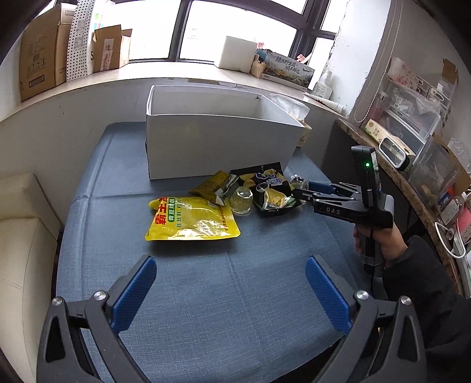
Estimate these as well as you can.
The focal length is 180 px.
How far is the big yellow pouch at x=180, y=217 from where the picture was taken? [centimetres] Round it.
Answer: approximately 23 cm
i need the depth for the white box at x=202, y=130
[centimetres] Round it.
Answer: approximately 26 cm
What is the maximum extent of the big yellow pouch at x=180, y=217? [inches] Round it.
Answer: approximately 4 in
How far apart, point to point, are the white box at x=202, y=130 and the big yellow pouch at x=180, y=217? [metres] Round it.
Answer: approximately 0.13 m
